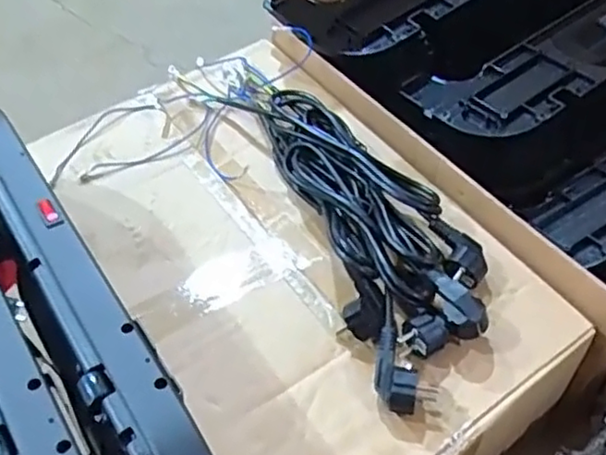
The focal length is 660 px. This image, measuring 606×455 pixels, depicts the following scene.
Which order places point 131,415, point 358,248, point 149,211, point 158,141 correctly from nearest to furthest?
point 131,415 < point 358,248 < point 149,211 < point 158,141

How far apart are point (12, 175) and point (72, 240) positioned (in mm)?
90

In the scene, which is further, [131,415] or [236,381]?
[236,381]

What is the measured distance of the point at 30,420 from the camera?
0.41 m

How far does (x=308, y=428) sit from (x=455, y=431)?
0.12 metres

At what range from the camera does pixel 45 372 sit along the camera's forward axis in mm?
442

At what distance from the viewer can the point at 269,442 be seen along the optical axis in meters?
0.53

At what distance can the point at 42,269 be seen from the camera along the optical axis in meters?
0.48

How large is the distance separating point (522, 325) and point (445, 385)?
0.288ft

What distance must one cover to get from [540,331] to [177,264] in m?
0.35

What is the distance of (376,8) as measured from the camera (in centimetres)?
82.1

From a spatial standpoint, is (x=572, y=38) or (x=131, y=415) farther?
(x=572, y=38)

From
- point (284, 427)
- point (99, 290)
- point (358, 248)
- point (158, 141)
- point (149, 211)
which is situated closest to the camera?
point (99, 290)

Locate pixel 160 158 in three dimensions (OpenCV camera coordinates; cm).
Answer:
(-15.9, -7.7, 74.6)

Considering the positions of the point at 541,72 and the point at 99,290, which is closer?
the point at 99,290

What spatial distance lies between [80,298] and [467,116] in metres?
0.47

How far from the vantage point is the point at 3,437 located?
0.41 meters

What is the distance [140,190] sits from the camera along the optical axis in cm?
71.5

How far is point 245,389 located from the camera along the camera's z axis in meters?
0.56

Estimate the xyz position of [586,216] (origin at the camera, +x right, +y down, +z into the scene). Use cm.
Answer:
(30.4, -1.1, 69.5)

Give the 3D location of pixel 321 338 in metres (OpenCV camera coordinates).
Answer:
(0.016, 0.099, 0.590)

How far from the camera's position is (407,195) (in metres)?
0.64

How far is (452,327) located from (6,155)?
0.40m
